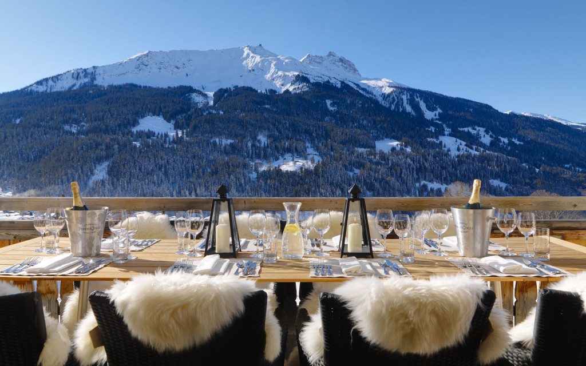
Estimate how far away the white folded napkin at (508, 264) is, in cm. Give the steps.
Opposite edges: (480, 259), (536, 273)
Physical span ≈ 22.2 cm
Span in the image = √((536 − 480)² + (273 − 259)²) = 58 px
Focal length ≈ 310 px
Depth = focal length × physical span / span in the image = 310 × 22.2 / 58 = 118.7 cm
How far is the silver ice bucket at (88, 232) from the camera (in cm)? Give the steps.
Opposite edges: (88, 206), (88, 256)
Physical span ≈ 23.3 cm
Span in the image = 256 − 206 = 50 px
Depth = focal length × physical span / span in the image = 310 × 23.3 / 50 = 144.5 cm
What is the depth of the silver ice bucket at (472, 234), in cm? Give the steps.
Opposite edges: (481, 206), (481, 257)
Physical span ≈ 23.4 cm
Span in the image = 257 − 206 = 51 px
Depth = focal length × physical span / span in the image = 310 × 23.4 / 51 = 142.2 cm
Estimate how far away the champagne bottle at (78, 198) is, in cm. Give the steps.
Opposite edges: (76, 181), (77, 210)
Physical span ≈ 13.3 cm
Span in the image = √((77 − 76)² + (210 − 181)²) = 29 px
Depth = focal length × physical span / span in the image = 310 × 13.3 / 29 = 142.2 cm
